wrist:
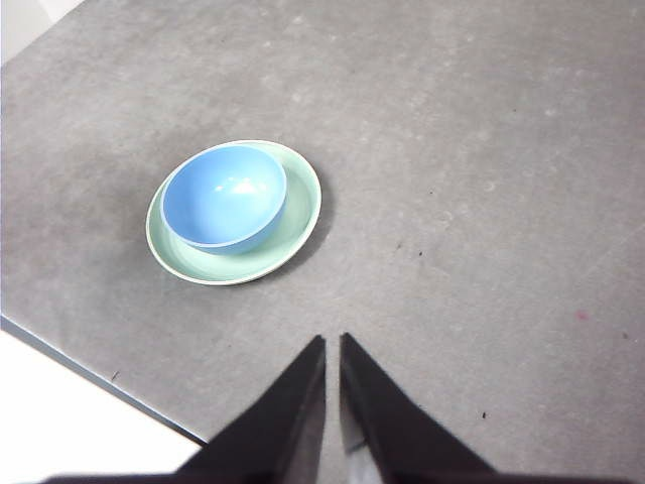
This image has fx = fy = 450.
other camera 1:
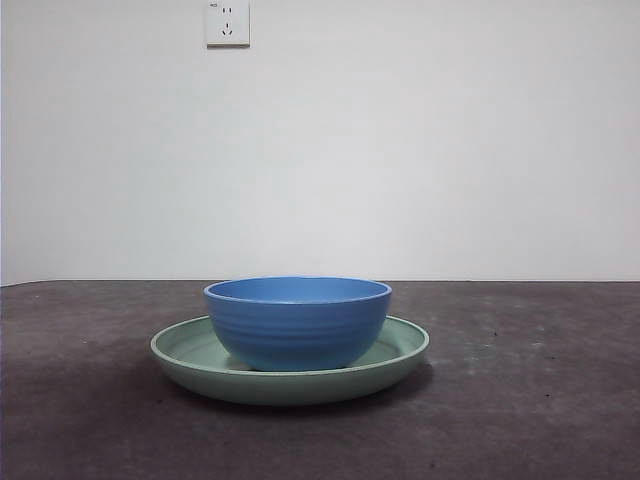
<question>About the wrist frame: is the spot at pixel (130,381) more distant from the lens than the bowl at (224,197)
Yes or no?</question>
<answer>No</answer>
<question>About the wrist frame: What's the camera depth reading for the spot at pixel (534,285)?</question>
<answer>About 445 mm</answer>
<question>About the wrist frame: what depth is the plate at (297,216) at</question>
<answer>About 519 mm</answer>
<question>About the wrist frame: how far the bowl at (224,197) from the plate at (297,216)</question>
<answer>About 90 mm</answer>
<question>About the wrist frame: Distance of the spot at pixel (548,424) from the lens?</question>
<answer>About 380 mm</answer>
